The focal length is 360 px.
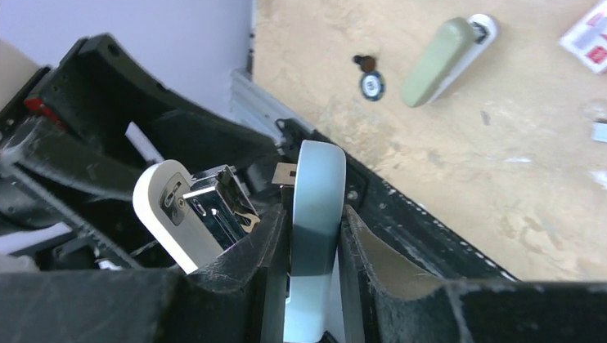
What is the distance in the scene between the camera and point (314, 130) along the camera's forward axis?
1.875 ft

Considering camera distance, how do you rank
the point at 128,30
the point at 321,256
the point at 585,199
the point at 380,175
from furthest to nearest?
1. the point at 128,30
2. the point at 380,175
3. the point at 585,199
4. the point at 321,256

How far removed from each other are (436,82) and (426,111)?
0.220 ft

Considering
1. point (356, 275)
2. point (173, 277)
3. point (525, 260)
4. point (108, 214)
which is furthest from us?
point (525, 260)

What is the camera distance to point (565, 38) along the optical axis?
26.2cm

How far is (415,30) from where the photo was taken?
1.238 feet

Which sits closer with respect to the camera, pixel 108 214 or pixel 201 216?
pixel 201 216

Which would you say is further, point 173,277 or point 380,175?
point 380,175

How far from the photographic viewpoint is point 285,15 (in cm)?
54.7

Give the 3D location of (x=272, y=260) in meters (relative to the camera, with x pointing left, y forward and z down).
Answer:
(0.008, 0.090, 0.023)

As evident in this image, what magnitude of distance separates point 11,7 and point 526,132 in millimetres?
630

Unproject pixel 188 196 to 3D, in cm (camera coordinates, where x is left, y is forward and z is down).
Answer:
(4.5, 14.0, 1.0)

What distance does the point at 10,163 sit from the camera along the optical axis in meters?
0.134

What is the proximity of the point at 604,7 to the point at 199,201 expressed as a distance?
0.986 ft

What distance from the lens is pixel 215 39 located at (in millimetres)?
661

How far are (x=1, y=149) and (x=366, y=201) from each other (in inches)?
16.86

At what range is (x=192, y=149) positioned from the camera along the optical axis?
9.27 inches

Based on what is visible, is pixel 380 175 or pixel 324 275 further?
pixel 380 175

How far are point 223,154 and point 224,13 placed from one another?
49.8 cm

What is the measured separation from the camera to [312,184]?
0.407 feet

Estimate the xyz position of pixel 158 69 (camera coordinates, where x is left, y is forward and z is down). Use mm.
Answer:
(255, 631, -180)

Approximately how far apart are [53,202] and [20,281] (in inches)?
5.40

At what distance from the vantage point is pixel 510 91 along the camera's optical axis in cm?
31.7
